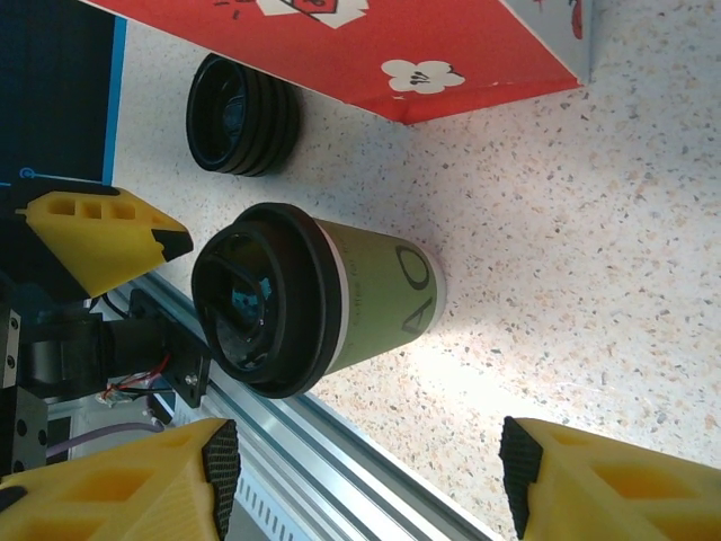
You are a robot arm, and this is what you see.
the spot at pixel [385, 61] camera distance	19.0 centimetres
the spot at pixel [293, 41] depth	17.5 centimetres
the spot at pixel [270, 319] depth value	17.8 centimetres
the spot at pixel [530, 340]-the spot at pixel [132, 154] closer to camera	the spot at pixel [530, 340]
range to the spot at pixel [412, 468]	28.2 centimetres
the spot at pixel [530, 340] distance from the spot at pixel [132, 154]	56.9 centimetres
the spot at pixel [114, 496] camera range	7.3 centimetres
